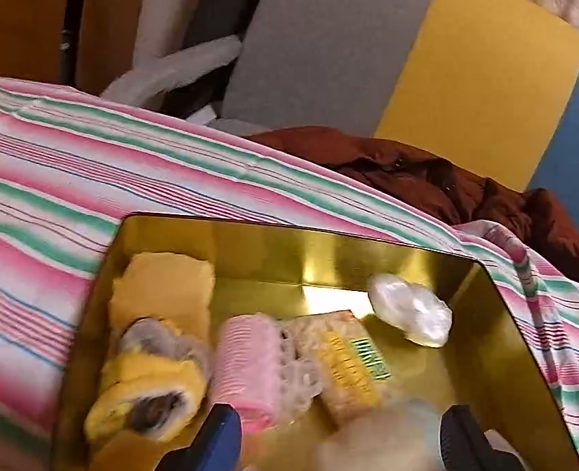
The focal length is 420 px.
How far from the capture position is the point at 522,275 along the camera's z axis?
41.5cm

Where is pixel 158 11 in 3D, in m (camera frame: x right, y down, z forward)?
(-0.454, -0.767, 1.237)

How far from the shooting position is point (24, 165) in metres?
0.369

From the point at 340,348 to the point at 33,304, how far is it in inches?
8.32

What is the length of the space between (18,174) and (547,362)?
1.760 feet

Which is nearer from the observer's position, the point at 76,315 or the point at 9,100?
the point at 76,315

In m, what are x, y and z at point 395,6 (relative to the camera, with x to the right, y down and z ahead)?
(0.219, -0.526, 0.832)

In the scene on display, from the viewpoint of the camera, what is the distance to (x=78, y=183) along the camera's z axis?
1.194 ft

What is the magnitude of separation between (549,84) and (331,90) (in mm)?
507

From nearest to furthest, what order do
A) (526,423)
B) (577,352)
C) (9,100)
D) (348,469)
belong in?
(348,469)
(526,423)
(577,352)
(9,100)

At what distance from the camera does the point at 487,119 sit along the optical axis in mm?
852

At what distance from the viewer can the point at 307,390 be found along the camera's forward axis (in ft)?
0.700

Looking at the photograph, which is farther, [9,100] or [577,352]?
[9,100]

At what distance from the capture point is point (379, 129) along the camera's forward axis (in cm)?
92.8

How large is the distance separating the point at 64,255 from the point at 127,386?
0.165m

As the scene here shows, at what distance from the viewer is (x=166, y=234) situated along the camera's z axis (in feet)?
0.914

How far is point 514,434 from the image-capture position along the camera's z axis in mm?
236
